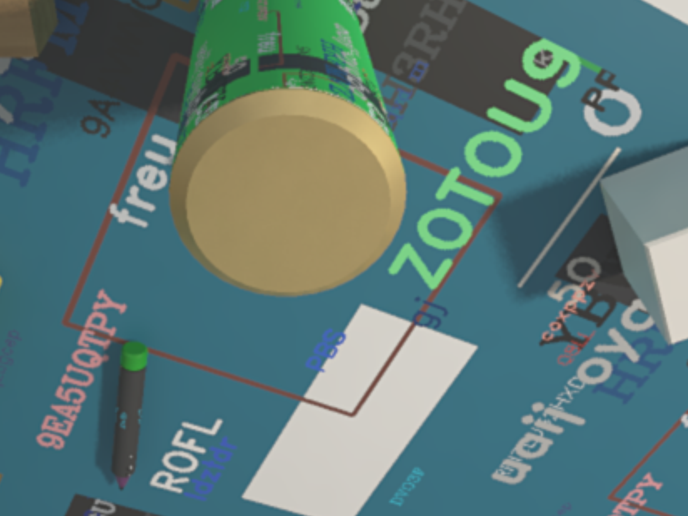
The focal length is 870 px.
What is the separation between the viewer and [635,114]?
1.101ft

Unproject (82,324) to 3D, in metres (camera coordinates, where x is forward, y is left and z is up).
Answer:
(0.368, 0.111, -0.028)

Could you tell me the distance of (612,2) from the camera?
0.310 m

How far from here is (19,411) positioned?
39.1cm

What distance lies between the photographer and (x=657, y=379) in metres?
0.413

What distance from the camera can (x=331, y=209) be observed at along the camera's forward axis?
192mm

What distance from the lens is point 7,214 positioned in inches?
13.23

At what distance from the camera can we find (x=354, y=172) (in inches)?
7.39

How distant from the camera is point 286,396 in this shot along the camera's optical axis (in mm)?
400

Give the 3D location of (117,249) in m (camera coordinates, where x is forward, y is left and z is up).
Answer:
(0.349, 0.091, 0.003)

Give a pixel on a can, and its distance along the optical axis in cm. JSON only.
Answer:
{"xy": [283, 131], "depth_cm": 18.1}

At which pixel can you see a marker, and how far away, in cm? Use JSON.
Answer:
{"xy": [129, 409], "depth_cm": 38.1}
